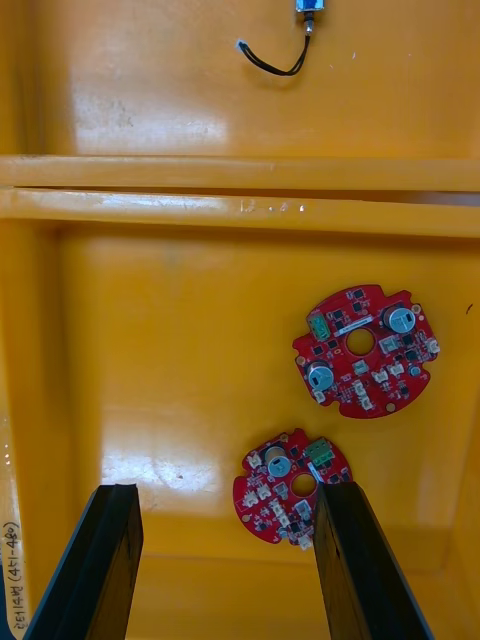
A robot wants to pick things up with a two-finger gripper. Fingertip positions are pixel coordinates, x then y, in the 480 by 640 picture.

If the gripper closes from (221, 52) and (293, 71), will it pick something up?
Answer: No

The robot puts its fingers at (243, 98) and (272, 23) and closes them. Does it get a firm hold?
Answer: Yes

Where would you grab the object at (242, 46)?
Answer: [[256, 91], [275, 41]]

